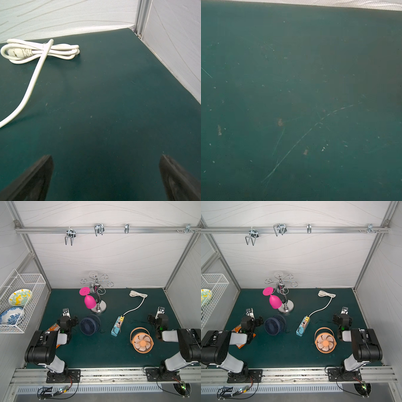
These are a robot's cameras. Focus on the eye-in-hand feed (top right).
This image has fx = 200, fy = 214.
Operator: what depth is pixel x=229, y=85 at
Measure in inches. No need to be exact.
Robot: approx. 9 inches
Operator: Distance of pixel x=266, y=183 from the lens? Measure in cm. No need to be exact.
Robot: approx. 16 centimetres
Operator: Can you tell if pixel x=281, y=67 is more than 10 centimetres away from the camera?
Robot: yes
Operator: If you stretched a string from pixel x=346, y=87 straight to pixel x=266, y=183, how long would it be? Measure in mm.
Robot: approx. 142 millimetres
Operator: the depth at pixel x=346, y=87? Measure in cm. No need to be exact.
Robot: approx. 25 centimetres
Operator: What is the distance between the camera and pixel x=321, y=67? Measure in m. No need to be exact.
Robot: approx. 0.27 metres
